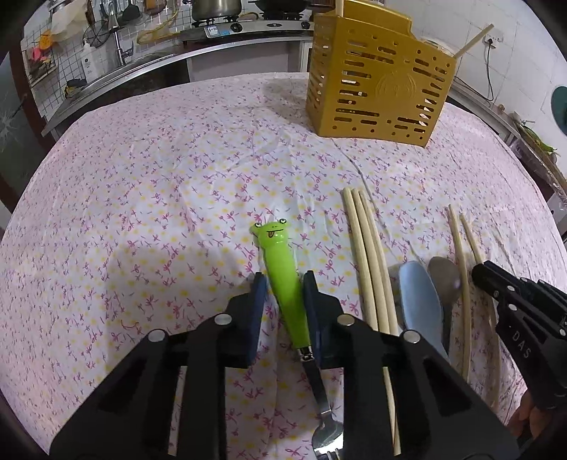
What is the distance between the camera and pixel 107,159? 0.184 meters, roughly.
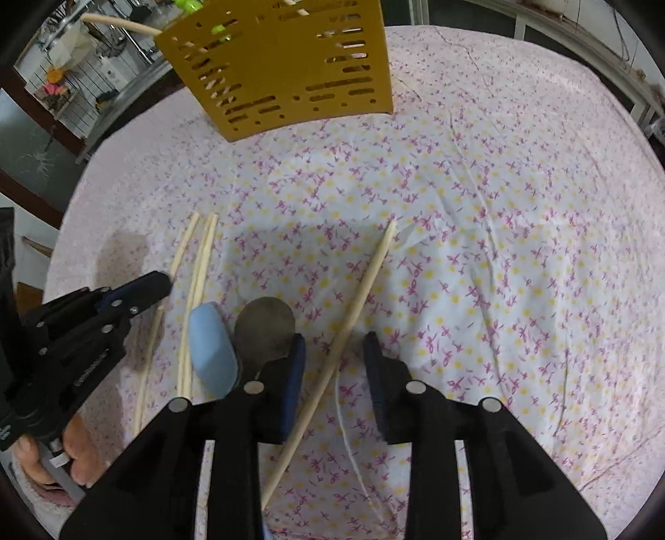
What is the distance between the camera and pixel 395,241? 0.136 meters, roughly.
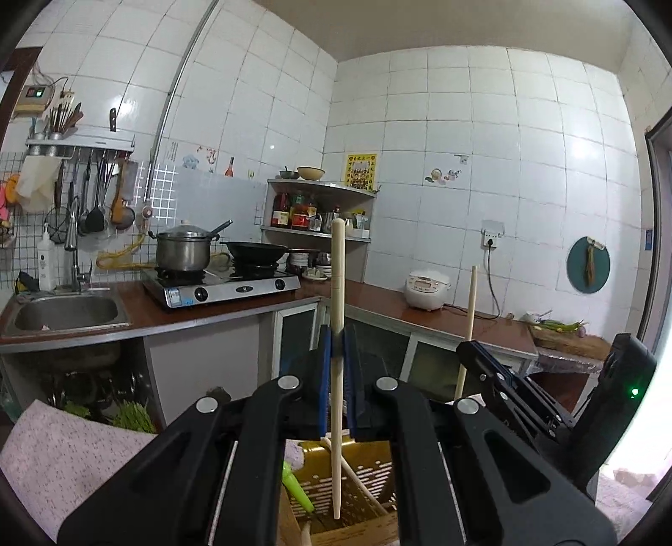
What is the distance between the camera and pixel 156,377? 0.714 meters, roughly.
